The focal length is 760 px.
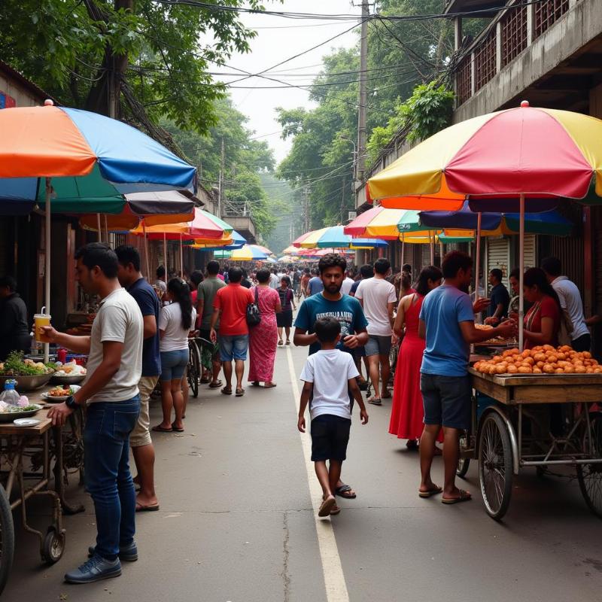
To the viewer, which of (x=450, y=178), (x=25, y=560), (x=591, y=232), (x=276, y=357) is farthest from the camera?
(x=276, y=357)

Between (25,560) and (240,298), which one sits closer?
(25,560)

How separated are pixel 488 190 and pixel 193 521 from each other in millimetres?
3381

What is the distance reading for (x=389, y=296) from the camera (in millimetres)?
11547

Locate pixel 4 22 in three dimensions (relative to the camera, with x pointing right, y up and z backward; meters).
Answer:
(-4.77, 4.48, -12.30)

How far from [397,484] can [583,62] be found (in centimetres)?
654

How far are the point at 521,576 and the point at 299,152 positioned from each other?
50.8 m

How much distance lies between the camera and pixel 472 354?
7.31 meters

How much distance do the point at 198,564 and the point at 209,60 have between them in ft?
53.7

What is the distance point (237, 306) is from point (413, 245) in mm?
17405

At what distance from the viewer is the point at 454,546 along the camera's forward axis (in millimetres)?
5203

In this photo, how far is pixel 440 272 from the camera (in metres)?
8.22

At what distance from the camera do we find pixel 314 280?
19422 mm

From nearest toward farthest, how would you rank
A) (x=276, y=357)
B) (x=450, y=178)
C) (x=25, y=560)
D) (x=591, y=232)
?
(x=25, y=560), (x=450, y=178), (x=591, y=232), (x=276, y=357)

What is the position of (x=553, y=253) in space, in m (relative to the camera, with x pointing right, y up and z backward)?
(4.44, 0.84, -13.43)

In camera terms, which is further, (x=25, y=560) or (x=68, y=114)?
(x=68, y=114)

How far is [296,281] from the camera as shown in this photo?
44.7 metres

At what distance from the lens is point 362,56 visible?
96.8ft

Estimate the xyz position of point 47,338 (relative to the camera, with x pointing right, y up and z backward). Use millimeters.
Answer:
(-1702, -250, -5121)

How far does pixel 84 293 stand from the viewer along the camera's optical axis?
618 inches

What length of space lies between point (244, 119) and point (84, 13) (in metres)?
61.6

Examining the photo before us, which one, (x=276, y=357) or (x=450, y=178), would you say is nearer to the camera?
(x=450, y=178)

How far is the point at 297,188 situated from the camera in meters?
66.1
